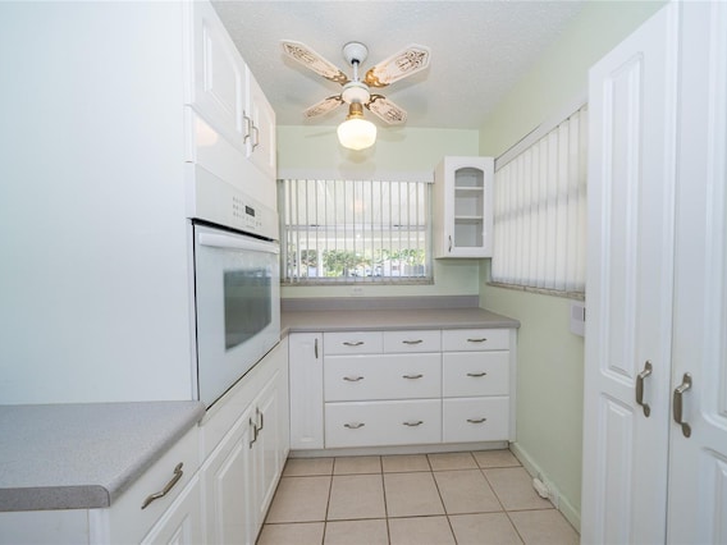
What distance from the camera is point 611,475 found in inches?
36.8

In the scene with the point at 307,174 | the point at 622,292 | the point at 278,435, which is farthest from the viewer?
the point at 307,174

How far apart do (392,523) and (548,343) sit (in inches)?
48.1

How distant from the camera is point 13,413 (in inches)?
31.0

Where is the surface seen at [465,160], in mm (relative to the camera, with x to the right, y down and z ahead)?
(775, -843, 2201)

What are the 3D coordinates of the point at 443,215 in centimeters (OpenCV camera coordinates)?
(63, -44, 226)

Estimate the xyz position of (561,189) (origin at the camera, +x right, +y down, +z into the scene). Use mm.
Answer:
(1011, -420, 1465)

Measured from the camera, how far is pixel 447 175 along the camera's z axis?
2.23m

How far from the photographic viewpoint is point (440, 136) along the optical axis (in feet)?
8.40

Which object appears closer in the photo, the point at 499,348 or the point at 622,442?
the point at 622,442

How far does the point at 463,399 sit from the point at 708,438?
135cm

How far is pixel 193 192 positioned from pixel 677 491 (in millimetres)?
1502

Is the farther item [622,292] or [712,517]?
[622,292]

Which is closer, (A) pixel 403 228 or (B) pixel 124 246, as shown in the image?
(B) pixel 124 246

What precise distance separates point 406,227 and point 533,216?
1.10 meters

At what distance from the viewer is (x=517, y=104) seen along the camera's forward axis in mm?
1875

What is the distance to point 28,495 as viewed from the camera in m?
0.53

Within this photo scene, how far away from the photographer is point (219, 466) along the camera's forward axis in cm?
98

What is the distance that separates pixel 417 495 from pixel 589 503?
0.88 metres

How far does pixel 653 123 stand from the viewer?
776 mm

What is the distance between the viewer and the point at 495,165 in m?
2.16

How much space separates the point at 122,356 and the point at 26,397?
10.1 inches

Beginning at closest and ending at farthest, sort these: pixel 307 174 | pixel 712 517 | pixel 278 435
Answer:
1. pixel 712 517
2. pixel 278 435
3. pixel 307 174
